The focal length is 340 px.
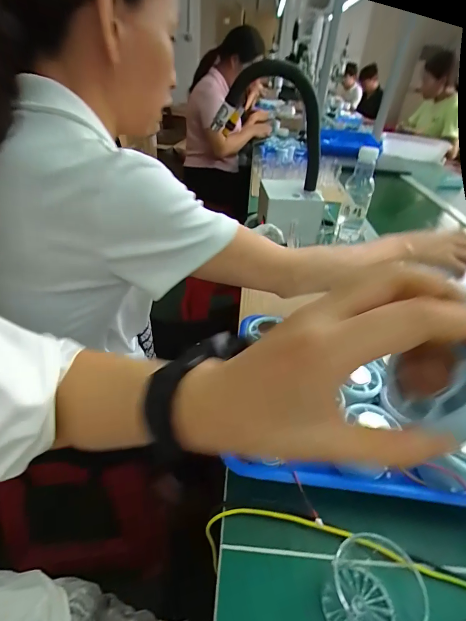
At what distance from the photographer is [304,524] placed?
298 millimetres

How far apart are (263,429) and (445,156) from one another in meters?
2.11

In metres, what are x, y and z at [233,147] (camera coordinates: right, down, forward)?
(0.001, -0.817, 1.686)

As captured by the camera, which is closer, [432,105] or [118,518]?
[118,518]

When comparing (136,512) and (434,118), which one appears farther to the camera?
(434,118)

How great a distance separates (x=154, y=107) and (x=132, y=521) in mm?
883

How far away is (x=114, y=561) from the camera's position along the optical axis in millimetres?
775

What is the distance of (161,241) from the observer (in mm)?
358

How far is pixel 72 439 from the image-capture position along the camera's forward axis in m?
0.28

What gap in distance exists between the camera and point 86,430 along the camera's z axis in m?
0.28

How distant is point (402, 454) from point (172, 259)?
289mm

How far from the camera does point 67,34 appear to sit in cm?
27.8

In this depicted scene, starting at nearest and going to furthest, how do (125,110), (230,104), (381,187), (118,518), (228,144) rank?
1. (125,110)
2. (230,104)
3. (118,518)
4. (381,187)
5. (228,144)

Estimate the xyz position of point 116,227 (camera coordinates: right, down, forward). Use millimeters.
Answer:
(-118, -84, 339)

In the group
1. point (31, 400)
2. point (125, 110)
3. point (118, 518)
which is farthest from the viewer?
point (118, 518)

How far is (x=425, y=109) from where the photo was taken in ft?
6.60

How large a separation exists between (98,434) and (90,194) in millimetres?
215

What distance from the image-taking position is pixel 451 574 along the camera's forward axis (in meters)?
0.28

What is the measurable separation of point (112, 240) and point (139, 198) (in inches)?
2.22

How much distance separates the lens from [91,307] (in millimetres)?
417

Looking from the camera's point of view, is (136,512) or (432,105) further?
(432,105)

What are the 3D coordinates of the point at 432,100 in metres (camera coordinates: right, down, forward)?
(1.165, -1.223, 1.966)

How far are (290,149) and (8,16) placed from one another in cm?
124.5
